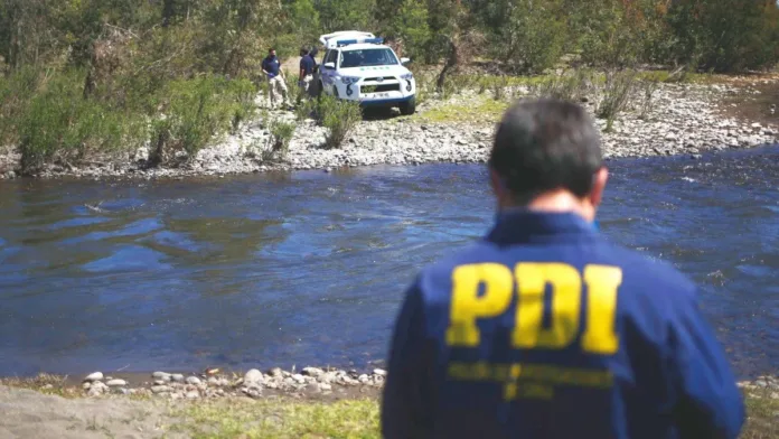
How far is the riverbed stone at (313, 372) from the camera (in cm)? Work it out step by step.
Edges: (301, 370), (323, 373)
Real size ≈ 18.2 cm
Apparent size = √((323 − 301)² + (373 − 370)²) = 22 px
Focal length ≈ 990 px
Distance = focal length × real size ÷ apparent size = 990 × 18.2 ÷ 22 = 819.0 cm
